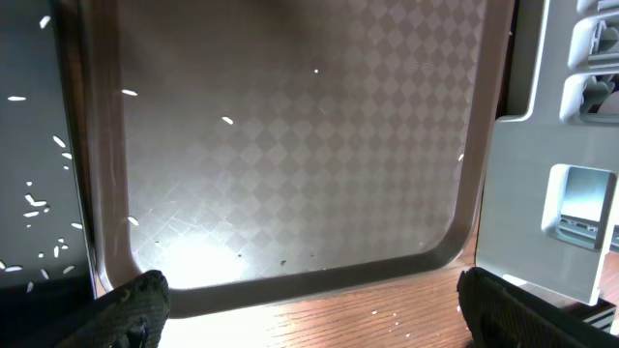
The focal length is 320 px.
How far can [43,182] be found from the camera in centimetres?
16.4

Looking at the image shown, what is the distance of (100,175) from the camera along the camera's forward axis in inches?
6.58

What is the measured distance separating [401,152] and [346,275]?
0.111 m

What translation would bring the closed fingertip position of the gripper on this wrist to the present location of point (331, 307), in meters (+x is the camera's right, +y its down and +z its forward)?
(0.017, 0.080, 0.171)

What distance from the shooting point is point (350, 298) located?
0.273 metres

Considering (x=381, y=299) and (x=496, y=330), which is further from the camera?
(x=381, y=299)

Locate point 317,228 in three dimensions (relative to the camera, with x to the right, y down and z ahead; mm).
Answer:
(4, 41, 241)

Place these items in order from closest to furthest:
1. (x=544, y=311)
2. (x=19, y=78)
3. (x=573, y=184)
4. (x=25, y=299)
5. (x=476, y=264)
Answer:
(x=544, y=311), (x=19, y=78), (x=25, y=299), (x=573, y=184), (x=476, y=264)

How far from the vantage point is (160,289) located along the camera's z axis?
0.307ft

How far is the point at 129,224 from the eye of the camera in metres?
0.185

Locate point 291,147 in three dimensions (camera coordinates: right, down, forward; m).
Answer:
(-0.014, -0.019, 0.218)

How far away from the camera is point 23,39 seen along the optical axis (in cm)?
14.9

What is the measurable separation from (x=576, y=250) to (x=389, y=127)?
181 mm

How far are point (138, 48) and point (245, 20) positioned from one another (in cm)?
6.2

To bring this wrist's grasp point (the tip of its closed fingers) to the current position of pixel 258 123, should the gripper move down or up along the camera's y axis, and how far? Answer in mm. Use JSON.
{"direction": "up", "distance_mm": 67}

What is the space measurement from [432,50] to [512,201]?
161 millimetres

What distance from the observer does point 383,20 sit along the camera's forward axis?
0.227 meters

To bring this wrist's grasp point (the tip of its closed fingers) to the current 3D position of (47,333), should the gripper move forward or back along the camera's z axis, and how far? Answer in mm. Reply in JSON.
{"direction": "back", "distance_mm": 36}

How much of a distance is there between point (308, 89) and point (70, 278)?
184mm

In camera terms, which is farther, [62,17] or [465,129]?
[465,129]

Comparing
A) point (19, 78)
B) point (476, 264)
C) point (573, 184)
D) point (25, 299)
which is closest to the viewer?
point (19, 78)

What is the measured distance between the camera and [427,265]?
28.6 cm

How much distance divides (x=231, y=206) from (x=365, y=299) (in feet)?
0.500

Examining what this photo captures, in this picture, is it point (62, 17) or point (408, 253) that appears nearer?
point (62, 17)

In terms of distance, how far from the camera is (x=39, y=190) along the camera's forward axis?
164mm

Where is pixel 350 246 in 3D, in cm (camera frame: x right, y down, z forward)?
(3.2, 5.8, 25.7)

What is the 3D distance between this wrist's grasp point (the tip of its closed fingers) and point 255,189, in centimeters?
12.7
